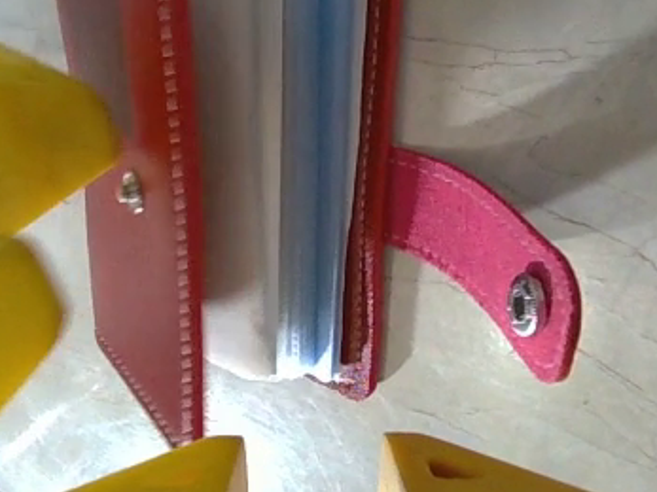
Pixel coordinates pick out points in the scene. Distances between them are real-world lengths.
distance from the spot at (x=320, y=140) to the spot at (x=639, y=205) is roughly six centimetres
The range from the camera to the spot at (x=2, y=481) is thirty-one centimetres.
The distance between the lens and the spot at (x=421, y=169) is fifteen centimetres.
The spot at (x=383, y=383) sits eighteen centimetres from the camera.
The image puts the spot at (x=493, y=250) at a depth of fourteen centimetres.
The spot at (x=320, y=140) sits fifteen centimetres from the camera.
